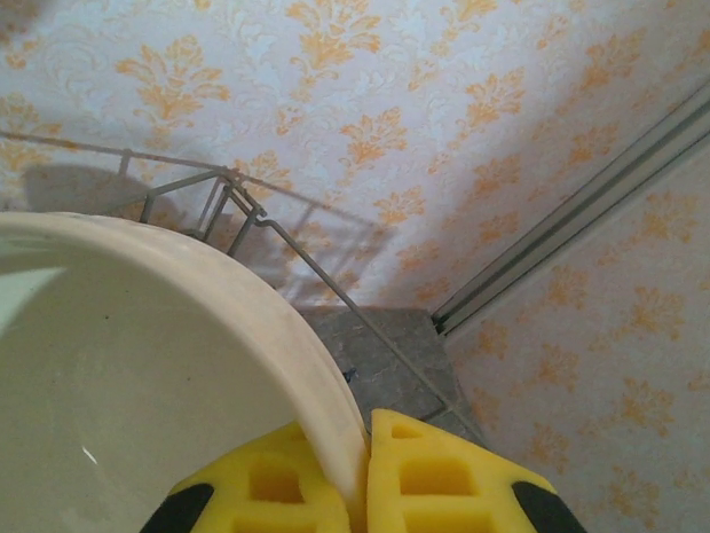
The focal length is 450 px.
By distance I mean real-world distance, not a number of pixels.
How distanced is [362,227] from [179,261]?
0.359m

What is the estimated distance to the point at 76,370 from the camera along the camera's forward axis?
4.78 inches

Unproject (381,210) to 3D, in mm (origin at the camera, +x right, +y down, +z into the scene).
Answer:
(25, -51, 411)

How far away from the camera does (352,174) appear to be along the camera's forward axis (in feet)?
1.185

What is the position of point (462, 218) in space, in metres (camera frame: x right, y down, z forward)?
(0.111, -0.050, 0.461)

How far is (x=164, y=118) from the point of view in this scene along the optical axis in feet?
0.881

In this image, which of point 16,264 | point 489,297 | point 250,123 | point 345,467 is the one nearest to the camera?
point 345,467

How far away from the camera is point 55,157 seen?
10.49 inches

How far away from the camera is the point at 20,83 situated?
227 mm

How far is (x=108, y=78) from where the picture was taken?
238 mm

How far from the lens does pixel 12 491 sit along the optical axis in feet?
0.385

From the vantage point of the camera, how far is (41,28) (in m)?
0.210

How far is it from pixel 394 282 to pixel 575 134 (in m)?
0.244

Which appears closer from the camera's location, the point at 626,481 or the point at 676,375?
the point at 676,375

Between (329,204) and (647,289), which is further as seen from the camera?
(647,289)

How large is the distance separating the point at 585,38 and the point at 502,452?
47.3 centimetres

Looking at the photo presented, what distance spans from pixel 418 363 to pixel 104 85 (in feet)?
1.393
